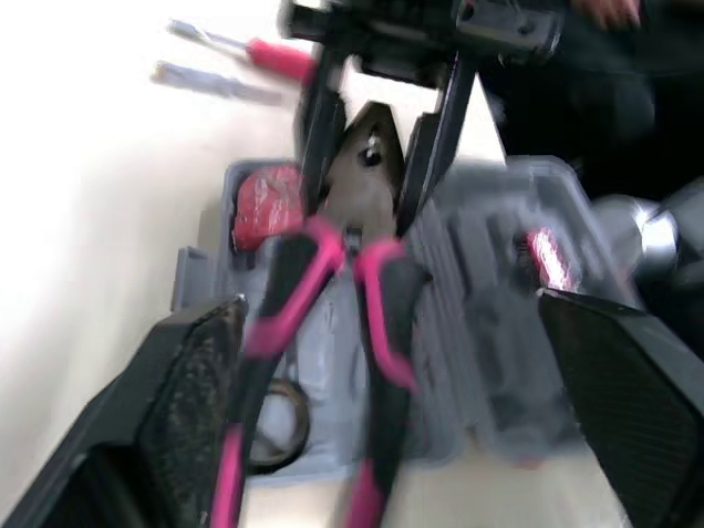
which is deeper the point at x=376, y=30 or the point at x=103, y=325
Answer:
the point at x=103, y=325
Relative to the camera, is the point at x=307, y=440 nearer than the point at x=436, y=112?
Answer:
no
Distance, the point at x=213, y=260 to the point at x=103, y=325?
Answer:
2.6 inches
